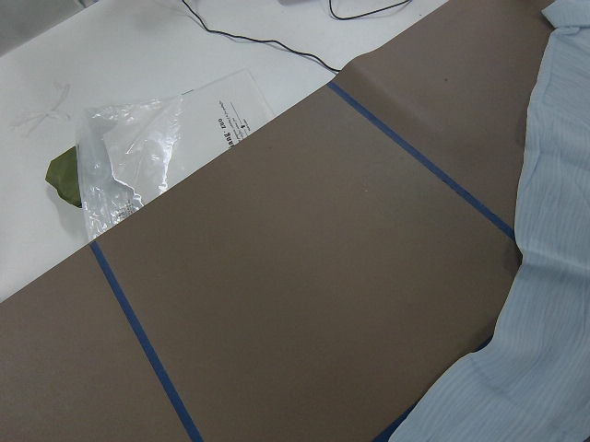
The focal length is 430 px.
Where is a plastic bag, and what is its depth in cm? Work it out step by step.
Pixel: (127, 142)
Endpoints: (78, 176), (168, 163)
Size in the image = sqrt((168 - 78)^2 + (176 - 163)^2) = 91 px
Physical size: about 14.2 cm
Depth = focal length * physical size / size in the image = 430 * 14.2 / 91 = 67.1 cm
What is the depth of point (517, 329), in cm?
43.0
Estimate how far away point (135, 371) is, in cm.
47.3
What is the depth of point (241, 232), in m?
0.537
